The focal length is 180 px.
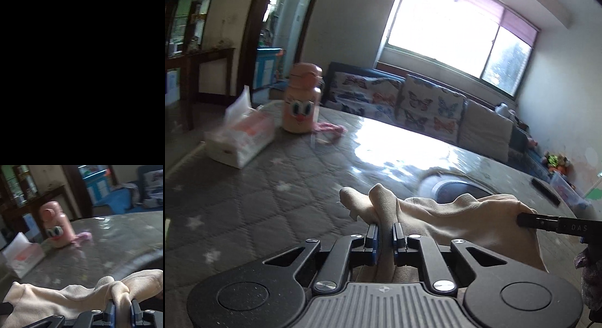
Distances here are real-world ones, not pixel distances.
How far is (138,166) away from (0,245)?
12.929ft

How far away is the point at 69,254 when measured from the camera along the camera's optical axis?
519 millimetres

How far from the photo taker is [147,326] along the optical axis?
0.082 metres

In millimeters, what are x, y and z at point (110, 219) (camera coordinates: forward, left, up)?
(632, -104, 98)

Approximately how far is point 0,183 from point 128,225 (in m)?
4.800

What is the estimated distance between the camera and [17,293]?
0.869 feet

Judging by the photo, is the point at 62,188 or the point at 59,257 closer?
the point at 59,257

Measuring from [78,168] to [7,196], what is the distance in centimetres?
258.2

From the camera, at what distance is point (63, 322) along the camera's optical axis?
86 mm

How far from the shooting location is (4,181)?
4264 millimetres

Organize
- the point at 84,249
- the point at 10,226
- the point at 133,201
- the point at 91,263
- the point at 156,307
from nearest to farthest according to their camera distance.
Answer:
the point at 156,307, the point at 91,263, the point at 84,249, the point at 133,201, the point at 10,226

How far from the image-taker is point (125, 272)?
33.8cm

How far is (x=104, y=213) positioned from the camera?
4.957 ft

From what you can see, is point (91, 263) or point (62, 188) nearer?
point (91, 263)

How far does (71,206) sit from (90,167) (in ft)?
5.305

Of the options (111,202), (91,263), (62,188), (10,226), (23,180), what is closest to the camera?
(91,263)

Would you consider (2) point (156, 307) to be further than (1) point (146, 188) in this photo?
No

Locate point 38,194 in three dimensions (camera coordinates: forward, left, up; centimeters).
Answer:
(314.7, 83.2, 96.2)

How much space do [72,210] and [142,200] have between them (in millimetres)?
1536

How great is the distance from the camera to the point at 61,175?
2722 millimetres

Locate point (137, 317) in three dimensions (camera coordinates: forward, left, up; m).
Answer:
(0.091, -0.031, -0.041)

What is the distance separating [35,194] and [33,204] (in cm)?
76.3

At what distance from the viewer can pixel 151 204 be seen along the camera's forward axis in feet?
4.930
